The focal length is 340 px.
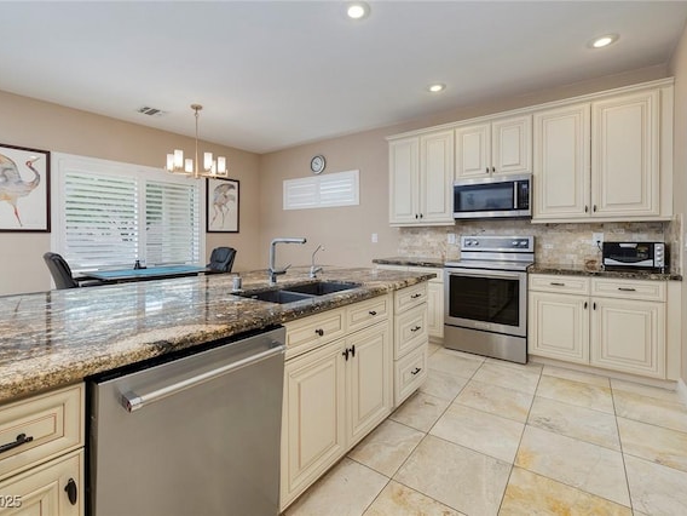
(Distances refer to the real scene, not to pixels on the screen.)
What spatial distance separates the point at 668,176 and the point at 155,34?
13.4ft

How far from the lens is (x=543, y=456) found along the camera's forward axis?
1889mm

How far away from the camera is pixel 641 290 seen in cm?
268

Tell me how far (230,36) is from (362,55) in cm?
103

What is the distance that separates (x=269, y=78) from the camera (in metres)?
3.20

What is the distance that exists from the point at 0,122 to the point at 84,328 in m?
3.83

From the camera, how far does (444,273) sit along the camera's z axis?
3.59m

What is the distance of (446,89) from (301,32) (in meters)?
1.67

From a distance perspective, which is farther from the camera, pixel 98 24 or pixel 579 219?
pixel 579 219

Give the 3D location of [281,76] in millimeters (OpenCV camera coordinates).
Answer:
(-581, -1685, 3174)

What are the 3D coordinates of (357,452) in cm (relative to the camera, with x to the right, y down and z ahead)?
(8, 110, 193)

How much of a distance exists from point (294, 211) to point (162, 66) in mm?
2971

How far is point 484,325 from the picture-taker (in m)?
3.38

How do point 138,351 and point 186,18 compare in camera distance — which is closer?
point 138,351

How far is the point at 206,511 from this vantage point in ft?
3.70

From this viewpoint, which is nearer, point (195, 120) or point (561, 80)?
point (561, 80)

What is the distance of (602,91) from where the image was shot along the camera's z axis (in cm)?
300

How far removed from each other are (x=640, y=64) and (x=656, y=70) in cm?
16

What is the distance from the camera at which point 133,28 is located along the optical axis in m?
2.42

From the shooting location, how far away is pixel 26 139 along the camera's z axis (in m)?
3.56

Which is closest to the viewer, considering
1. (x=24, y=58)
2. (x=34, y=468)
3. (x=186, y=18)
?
(x=34, y=468)

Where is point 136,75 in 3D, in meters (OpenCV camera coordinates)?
(-1.91, -1.67, 3.11)

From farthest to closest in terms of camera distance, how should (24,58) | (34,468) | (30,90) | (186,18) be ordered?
(30,90) > (24,58) > (186,18) > (34,468)
